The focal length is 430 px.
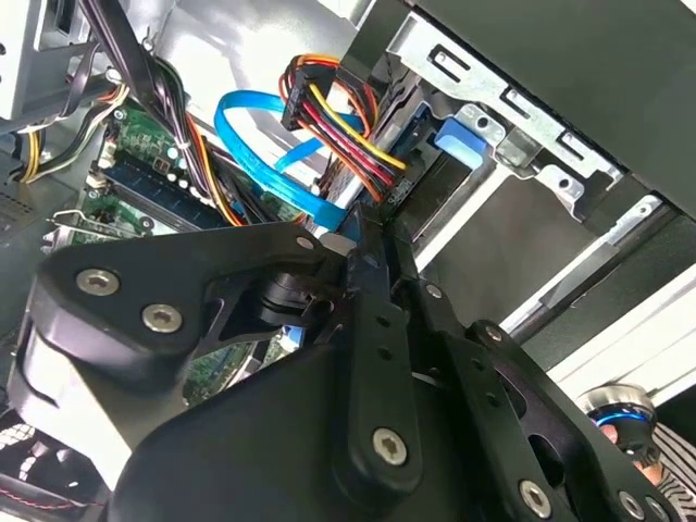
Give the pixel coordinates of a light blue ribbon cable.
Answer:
(266, 163)

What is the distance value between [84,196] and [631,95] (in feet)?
1.189

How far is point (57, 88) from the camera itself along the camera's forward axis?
0.731 feet

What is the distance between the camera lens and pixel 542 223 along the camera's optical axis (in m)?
0.204

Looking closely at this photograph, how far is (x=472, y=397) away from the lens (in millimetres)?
85

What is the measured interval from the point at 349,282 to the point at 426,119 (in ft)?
0.238

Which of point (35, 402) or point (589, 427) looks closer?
point (35, 402)

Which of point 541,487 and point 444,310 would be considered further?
point 444,310

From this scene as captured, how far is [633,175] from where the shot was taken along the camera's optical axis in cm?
13.0

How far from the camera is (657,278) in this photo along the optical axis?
0.469 feet

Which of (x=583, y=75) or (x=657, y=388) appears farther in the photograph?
(x=657, y=388)

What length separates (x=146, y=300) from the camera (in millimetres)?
75

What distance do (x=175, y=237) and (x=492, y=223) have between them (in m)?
0.216

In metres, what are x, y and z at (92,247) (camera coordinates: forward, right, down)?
(0.080, -0.047, -0.002)

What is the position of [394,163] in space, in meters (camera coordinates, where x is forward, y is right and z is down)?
(0.154, 0.017, -0.033)

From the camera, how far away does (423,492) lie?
70 millimetres

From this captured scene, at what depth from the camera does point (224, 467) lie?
60mm
